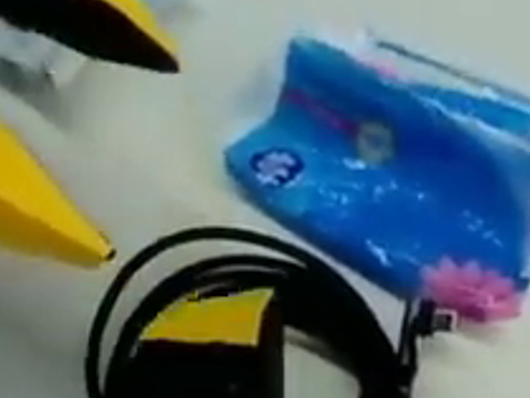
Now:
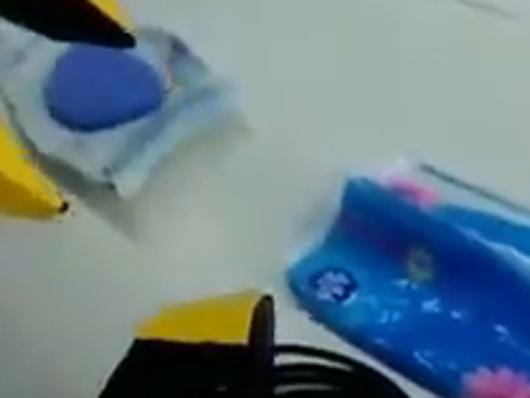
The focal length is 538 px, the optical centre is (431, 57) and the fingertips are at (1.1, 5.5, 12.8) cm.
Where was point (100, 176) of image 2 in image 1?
[37, 67]
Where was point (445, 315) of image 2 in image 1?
[403, 200]
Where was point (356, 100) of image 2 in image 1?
out of view
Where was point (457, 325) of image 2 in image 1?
[418, 211]
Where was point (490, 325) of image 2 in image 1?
[456, 212]
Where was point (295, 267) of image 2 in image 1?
[234, 147]
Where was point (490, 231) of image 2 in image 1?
[456, 107]
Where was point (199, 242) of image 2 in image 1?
[134, 126]
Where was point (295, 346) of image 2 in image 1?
[233, 230]
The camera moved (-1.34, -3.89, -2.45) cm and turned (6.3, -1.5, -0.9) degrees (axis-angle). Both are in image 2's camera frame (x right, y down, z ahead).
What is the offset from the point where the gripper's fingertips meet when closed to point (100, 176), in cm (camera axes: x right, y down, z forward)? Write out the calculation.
Same point in image 1: (37, 67)
Lens distortion: too large to triangulate
Depth by eye ≈ 24.6 cm
Right of the camera ≈ -18.0 cm
Down from the camera ≈ 6.5 cm
Offset = (right, down, depth) − fingertips = (-18.0, 6.5, 24.6) − (1.1, 5.5, 12.8) = (-19.1, 1.0, 11.8) cm
If I closed now, would that point be between the fingertips? no
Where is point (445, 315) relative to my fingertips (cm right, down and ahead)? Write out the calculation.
Same point in image 1: (403, 200)
Lens distortion: too large to triangulate
Depth by eye ≈ 22.0 cm
Right of the camera ≈ 0.6 cm
Down from the camera ≈ 11.6 cm
Offset = (right, down, depth) − fingertips = (0.6, 11.6, 22.0) − (1.1, 5.5, 12.8) = (-0.5, 6.1, 9.2) cm
If I closed now, would that point be between the fingertips? no
